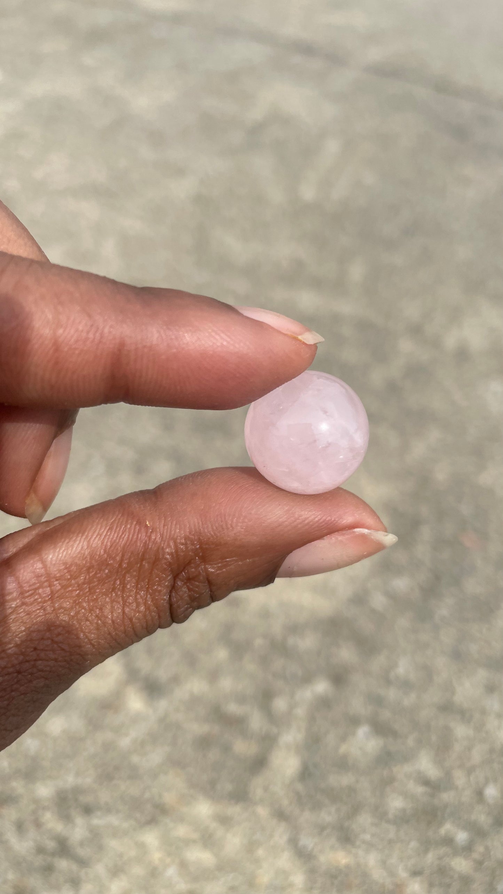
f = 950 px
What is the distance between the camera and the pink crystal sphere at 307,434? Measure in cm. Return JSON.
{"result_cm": 12.0}
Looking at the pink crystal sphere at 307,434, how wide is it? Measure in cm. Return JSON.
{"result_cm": 1.6}
